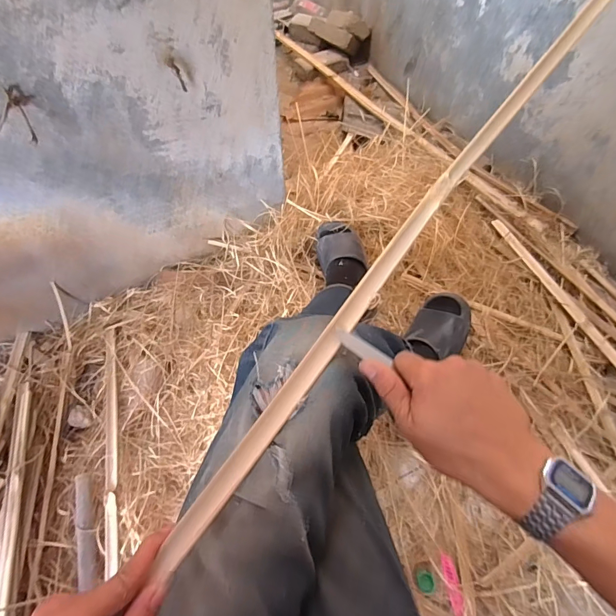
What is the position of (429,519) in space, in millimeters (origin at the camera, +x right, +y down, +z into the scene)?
(226, 390, 784)

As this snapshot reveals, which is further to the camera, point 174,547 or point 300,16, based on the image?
point 300,16

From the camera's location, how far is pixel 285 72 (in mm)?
1559

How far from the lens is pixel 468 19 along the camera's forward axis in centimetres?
109.5

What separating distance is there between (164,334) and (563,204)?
1098 millimetres

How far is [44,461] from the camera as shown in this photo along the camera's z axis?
823 mm

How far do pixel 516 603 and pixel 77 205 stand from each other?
42.52 inches

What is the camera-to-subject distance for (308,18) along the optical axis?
5.035 feet

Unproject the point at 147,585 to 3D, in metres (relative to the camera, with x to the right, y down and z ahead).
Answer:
(-0.120, 0.205, 0.311)

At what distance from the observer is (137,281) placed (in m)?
1.013

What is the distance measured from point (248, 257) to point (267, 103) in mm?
373

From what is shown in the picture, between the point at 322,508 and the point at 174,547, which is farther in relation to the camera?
the point at 322,508

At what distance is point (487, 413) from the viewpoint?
12.63 inches

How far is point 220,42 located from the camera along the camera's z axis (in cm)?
62.6

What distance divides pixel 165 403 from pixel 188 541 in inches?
24.09

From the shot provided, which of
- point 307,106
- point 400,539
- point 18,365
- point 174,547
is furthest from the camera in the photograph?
point 307,106

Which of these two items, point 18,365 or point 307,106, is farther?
point 307,106

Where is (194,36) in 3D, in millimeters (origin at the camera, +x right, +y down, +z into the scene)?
(-187, -448, 601)

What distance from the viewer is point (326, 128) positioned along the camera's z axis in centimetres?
138.0

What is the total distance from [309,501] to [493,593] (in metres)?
0.583

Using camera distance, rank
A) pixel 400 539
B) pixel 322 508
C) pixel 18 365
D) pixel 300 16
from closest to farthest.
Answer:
pixel 322 508 → pixel 400 539 → pixel 18 365 → pixel 300 16

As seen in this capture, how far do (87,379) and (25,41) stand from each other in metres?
0.692

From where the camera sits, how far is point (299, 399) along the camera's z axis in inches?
13.86
